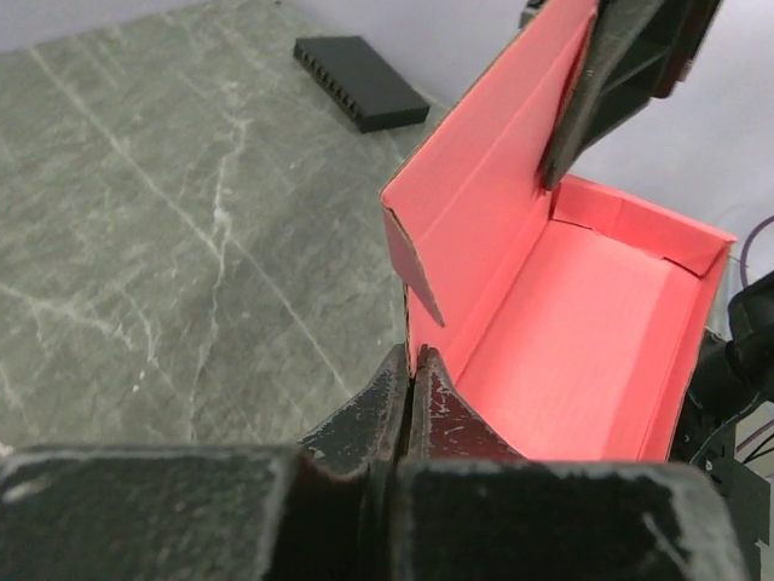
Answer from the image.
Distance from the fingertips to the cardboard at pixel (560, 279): 4.0 inches.
